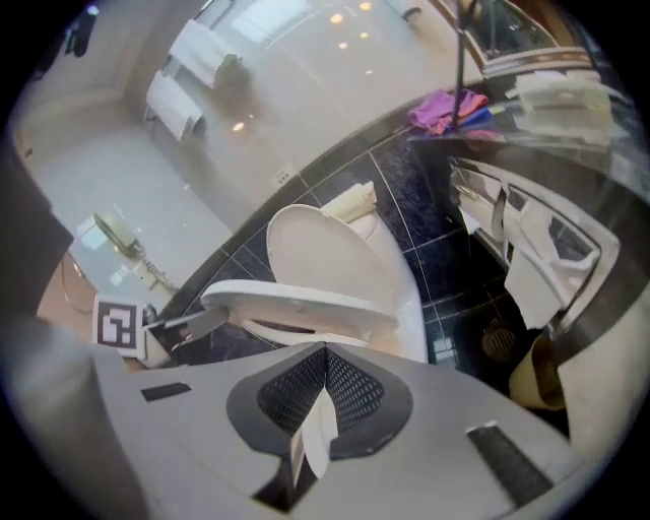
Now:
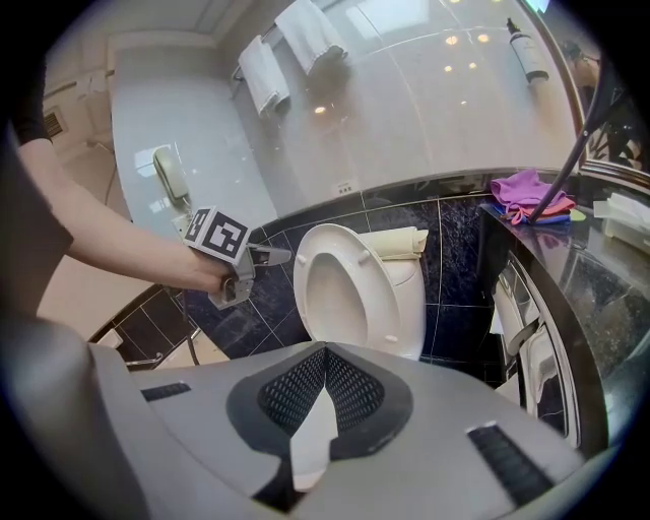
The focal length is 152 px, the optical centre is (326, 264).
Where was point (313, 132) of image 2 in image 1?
[235, 138]
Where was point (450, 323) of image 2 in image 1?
[433, 261]
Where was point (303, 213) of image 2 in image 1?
[255, 218]
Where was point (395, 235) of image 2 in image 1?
[345, 197]
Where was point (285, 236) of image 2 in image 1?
[247, 248]
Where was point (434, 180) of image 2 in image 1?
[358, 135]
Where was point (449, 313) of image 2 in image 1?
[428, 252]
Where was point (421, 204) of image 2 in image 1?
[356, 161]
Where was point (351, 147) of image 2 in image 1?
[274, 137]
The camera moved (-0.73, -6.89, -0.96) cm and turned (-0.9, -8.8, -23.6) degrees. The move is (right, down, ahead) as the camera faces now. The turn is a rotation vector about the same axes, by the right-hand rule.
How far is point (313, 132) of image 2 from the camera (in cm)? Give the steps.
Match in image 1: (235, 138)
Lens distortion: too large to triangulate
Estimated depth ≈ 43.3 cm
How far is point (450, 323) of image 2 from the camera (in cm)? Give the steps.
Match in image 1: (433, 261)
Lens distortion: too large to triangulate
Estimated depth ≈ 52.6 cm
